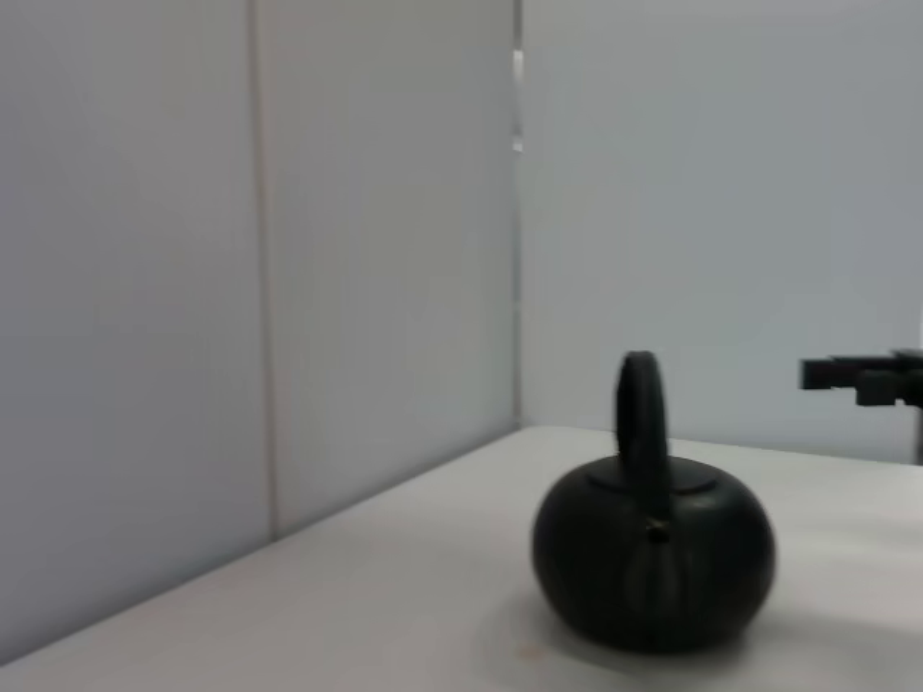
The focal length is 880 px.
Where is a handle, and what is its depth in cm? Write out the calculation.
Position in the image: (639, 395)
Opposite edges: (634, 352), (648, 515)
Span in pixels = √((648 - 634)² + (515 - 352)²) = 164 px
Real span ≈ 8.6 cm
Distance = focal length × real span / span in pixels = 880 × 8.6 / 164 = 46.1 cm
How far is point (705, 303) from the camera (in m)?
0.88
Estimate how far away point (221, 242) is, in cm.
59.9
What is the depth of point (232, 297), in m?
0.61
